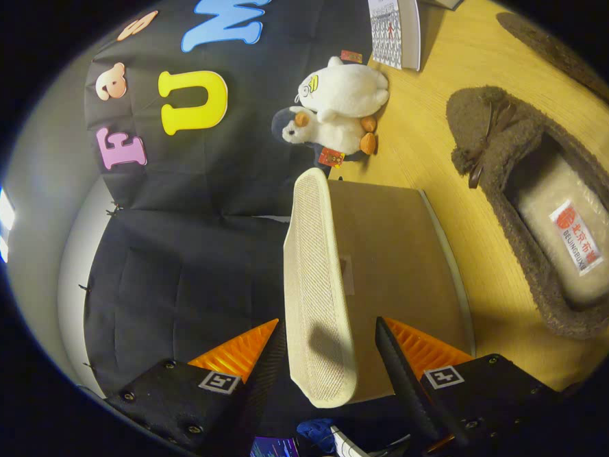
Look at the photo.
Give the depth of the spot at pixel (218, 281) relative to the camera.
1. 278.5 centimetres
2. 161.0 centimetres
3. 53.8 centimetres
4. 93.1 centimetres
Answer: 4
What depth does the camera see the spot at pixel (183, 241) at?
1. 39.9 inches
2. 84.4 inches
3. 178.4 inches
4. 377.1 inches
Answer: 1
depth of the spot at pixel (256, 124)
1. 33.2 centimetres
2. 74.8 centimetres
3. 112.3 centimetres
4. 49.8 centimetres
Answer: 2
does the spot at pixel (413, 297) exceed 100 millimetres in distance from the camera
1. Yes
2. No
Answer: 1
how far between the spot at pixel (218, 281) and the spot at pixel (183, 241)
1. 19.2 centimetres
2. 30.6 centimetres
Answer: 2
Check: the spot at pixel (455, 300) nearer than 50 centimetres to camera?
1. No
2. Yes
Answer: 2
